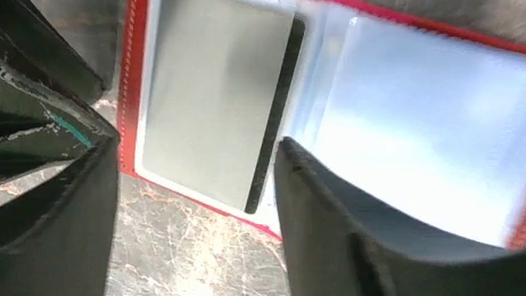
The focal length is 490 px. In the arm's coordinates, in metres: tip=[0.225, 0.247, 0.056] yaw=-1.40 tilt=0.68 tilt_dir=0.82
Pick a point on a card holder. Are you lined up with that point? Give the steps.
Card holder: at (453, 117)
Going straight down, the gripper lands at: (244, 102)
Error right in the picture ≈ 0.069 m
Error up in the picture ≈ 0.008 m (as if seen from straight overhead; perspective puts the point's pixel below the landing spot)
Picture right, in the arm's axes = (cos(yaw), sin(yaw)) = (cos(-1.40), sin(-1.40)) = (0.170, -0.985)
Picture up, in the arm's axes = (-sin(yaw), cos(yaw)) = (0.985, 0.170)
Move = error right × picture right + error up × picture up = 0.069 × (0.170, -0.985) + 0.008 × (0.985, 0.170) = (0.020, -0.067) m
Goal = tip + move = (0.225, 0.247) + (0.020, -0.067) = (0.245, 0.180) m
Length of the move = √(0.020² + (-0.067)²) = 0.070 m
Lined up (within 0.02 m)? 0.070 ≥ 0.02, so no
